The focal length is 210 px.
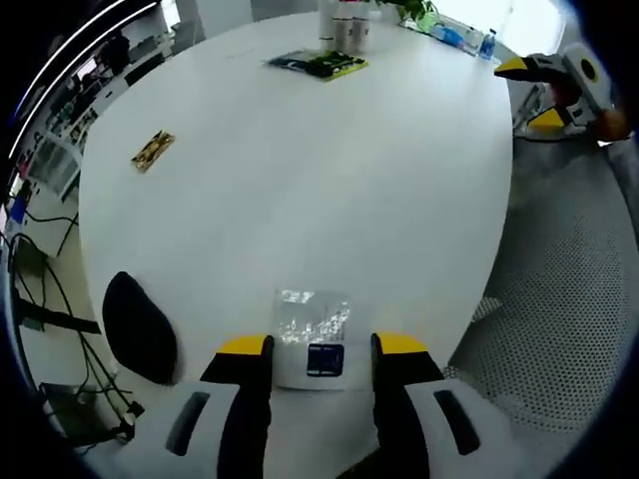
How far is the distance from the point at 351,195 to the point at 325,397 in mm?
145

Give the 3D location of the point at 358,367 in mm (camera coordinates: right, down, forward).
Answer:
(22, 80, 114)

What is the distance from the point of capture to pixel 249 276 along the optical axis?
13.6 centimetres

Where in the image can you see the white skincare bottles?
[345, 19]

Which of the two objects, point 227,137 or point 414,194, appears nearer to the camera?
point 414,194

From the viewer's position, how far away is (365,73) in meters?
0.25

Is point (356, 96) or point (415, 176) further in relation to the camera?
point (356, 96)

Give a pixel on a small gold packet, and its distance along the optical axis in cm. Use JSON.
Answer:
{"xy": [151, 151], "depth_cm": 19.1}

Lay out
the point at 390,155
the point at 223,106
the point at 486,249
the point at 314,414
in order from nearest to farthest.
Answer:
the point at 314,414 → the point at 486,249 → the point at 390,155 → the point at 223,106

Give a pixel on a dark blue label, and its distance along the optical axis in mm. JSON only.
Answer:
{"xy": [325, 360], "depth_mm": 115}

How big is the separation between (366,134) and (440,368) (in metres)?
0.21

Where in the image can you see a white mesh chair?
[559,329]

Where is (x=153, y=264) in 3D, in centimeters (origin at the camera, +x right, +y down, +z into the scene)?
(-14.5, 2.1, 13.7)

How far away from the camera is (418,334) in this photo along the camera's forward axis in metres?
0.12

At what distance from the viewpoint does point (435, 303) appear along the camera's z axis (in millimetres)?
128

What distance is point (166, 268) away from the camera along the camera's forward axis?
13.6cm

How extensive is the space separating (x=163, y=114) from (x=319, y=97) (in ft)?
0.87

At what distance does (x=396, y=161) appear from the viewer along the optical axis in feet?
0.57

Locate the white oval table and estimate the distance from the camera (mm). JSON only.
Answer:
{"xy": [300, 170], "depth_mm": 169}

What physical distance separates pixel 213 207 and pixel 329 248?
3.99 inches

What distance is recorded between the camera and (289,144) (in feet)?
0.59

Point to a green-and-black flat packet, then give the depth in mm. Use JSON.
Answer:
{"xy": [318, 65], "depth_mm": 248}

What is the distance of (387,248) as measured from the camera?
0.470ft
